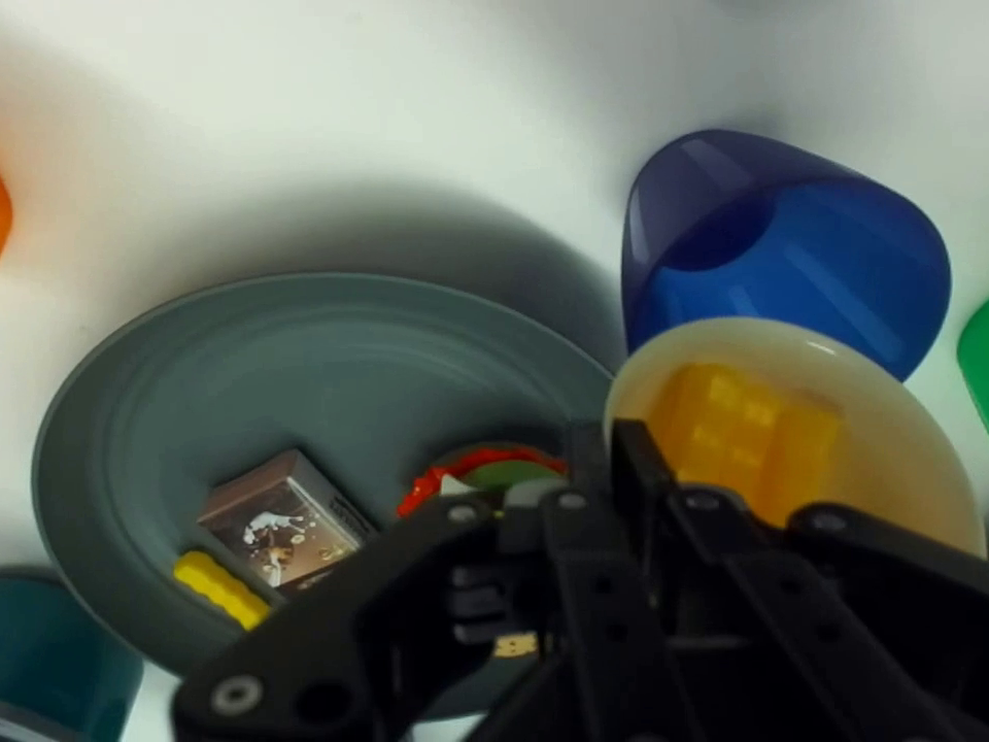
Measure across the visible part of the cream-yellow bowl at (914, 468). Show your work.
Physical span ≈ 8.1 cm
Edges: (635, 353), (981, 516)
Span in pixels = √((981 − 635)² + (516 − 353)²) = 382 px
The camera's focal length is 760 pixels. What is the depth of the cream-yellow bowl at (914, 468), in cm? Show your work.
Depth = focal length × physical span ÷ span in pixels = 760 × 8.1 ÷ 382 = 16.1 cm
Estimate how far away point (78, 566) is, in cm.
30.5
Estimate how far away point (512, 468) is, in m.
0.282
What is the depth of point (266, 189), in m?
0.255
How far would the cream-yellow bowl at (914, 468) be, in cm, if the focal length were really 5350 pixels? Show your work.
Depth = focal length × physical span ÷ span in pixels = 5350 × 8.1 ÷ 382 = 113.4 cm
